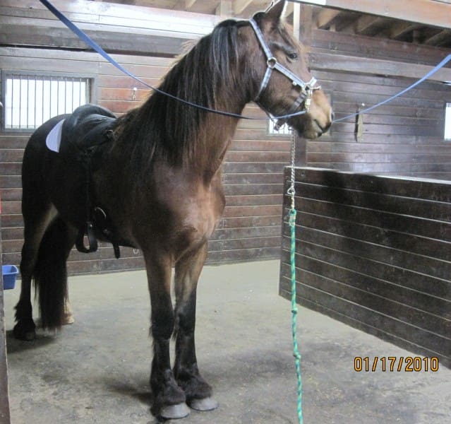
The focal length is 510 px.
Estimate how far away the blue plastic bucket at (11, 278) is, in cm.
303.6
